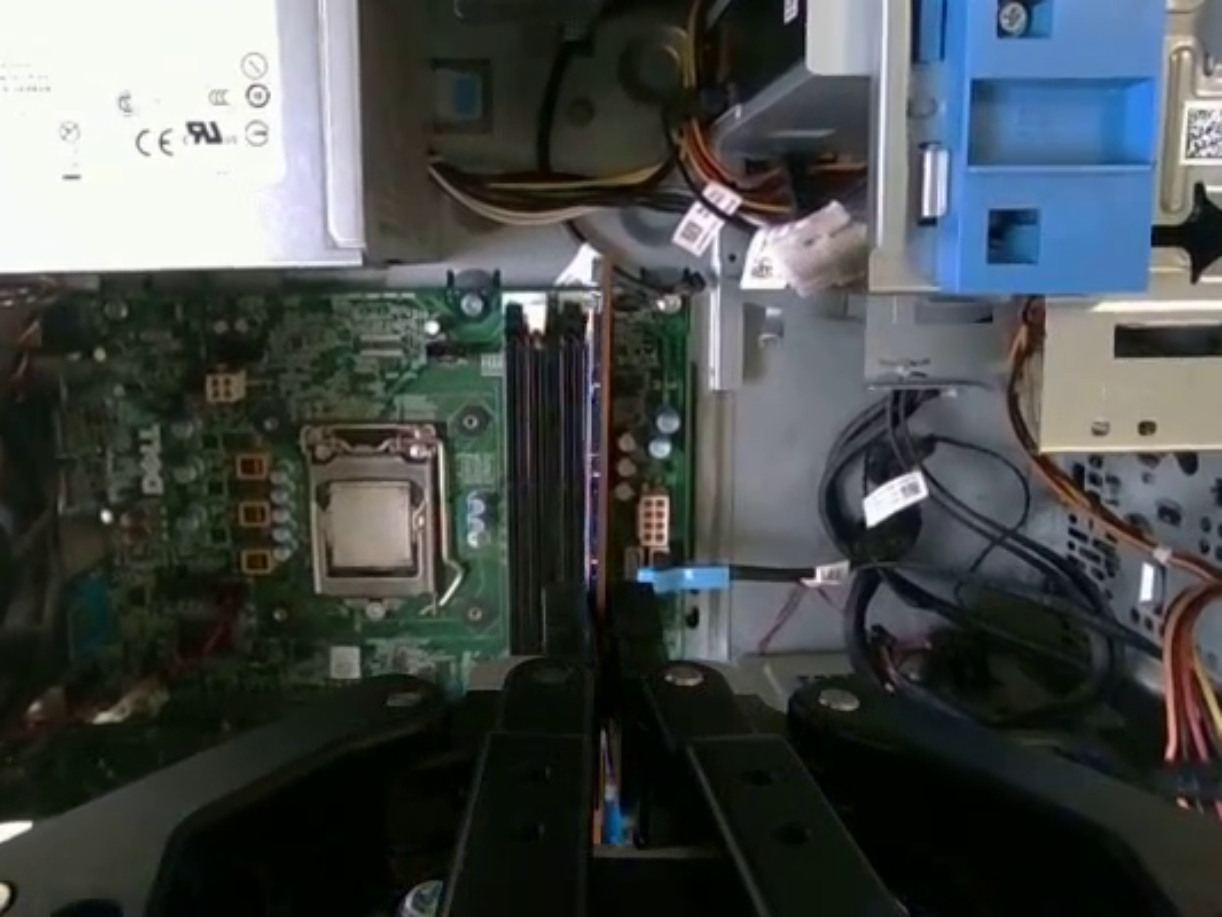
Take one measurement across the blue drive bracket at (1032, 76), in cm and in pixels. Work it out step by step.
Real span ≈ 4.5 cm
Edges: (918, 71), (1161, 83)
Span in pixels = √((1161 − 918)² + (83 − 71)²) = 243 px
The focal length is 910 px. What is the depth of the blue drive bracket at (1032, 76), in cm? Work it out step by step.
Depth = focal length × real span / span in pixels = 910 × 4.5 / 243 = 16.9 cm
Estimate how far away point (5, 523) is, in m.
0.27
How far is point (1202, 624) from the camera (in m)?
0.28
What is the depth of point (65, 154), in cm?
18.8
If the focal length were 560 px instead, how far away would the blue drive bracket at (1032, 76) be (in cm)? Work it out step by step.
Depth = focal length × real span / span in pixels = 560 × 4.5 / 243 = 10.4 cm
